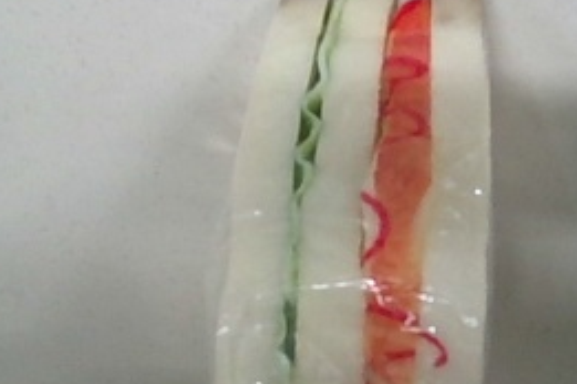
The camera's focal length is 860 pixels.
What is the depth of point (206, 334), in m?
0.228
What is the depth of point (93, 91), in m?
0.209
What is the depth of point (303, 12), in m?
0.194
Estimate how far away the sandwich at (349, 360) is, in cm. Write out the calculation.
Actual span ≈ 4.6 cm
Edges: (216, 355), (483, 366)
Span in the image = √((483 − 216)² + (366 − 355)²) = 267 px
Distance from the camera = focal length × actual span / span in the image = 860 × 4.6 / 267 = 14.8 cm
